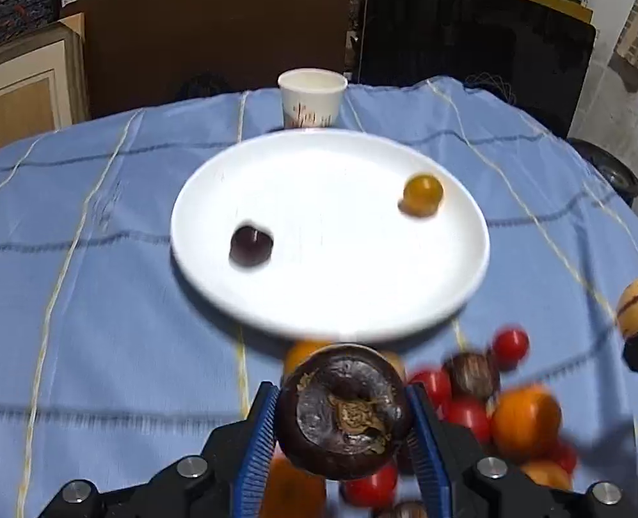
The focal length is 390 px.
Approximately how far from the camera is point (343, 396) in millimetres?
104

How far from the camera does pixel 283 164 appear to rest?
1.262 feet

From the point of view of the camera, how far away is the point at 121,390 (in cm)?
22.3

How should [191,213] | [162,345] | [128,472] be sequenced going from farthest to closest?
[191,213] → [162,345] → [128,472]

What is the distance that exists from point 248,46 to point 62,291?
1058 millimetres

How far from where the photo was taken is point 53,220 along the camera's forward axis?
0.334 metres

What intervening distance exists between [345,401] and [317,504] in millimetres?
99

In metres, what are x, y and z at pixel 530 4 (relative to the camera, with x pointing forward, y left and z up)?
(1.017, -0.712, 0.918)

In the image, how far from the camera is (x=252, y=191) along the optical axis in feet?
1.184

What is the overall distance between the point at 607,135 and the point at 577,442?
1.649 m

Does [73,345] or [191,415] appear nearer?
[191,415]

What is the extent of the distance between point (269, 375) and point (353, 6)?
1.222 m

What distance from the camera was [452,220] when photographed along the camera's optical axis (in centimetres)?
34.0

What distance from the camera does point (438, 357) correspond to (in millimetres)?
258

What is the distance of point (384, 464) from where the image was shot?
0.324 feet

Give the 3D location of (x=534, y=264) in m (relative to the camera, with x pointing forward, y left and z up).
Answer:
(0.333, -0.203, -0.002)

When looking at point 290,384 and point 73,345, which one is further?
point 73,345

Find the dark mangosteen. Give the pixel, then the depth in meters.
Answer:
[344,411], 0.101 meters
